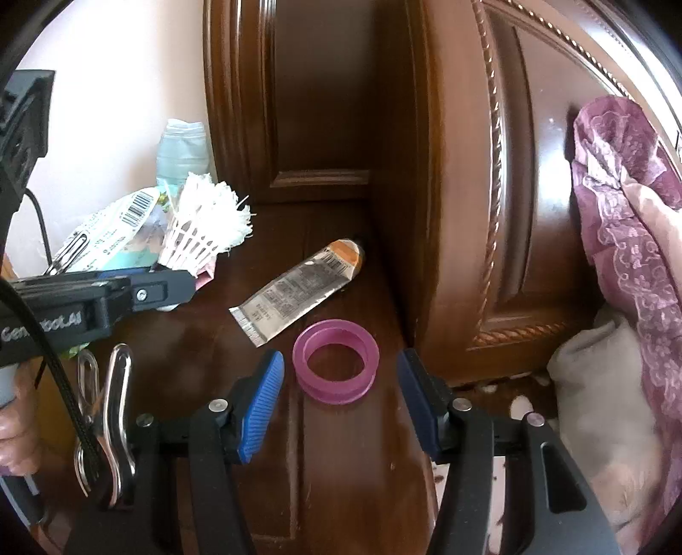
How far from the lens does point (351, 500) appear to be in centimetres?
8.9

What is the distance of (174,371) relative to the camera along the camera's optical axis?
0.13 meters

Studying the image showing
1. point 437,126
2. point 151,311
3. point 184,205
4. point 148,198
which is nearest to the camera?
point 437,126

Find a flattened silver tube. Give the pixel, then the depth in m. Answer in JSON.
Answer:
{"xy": [299, 290], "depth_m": 0.175}

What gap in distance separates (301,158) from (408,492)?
0.984 feet

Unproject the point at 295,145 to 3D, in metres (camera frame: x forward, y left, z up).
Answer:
(0.249, 0.049, 0.150)

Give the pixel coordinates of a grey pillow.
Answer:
(596, 406)

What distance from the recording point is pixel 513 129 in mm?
111

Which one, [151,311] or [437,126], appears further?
[151,311]

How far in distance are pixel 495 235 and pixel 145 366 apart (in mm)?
233

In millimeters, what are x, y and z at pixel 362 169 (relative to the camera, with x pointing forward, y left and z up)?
(275, -24, 131)

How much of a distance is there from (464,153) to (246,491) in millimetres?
201

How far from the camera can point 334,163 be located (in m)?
0.27

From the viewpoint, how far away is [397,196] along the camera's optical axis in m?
0.18

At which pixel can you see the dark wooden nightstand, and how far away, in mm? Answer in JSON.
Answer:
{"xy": [341, 469], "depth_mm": 101}

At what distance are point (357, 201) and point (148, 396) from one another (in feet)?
0.90

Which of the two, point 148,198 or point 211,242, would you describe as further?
point 148,198

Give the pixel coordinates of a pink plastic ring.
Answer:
(337,360)

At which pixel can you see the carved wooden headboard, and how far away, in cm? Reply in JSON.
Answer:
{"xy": [469, 192], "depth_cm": 12.3}

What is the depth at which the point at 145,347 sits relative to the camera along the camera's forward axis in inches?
5.55

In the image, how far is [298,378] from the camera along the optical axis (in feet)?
0.42

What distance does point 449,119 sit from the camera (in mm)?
109
